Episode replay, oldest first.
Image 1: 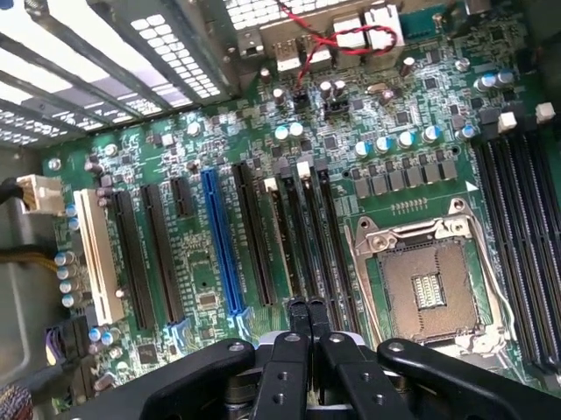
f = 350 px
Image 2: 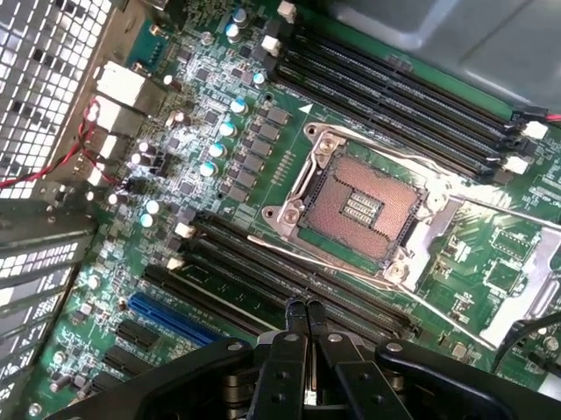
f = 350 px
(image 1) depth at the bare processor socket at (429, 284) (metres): 0.205
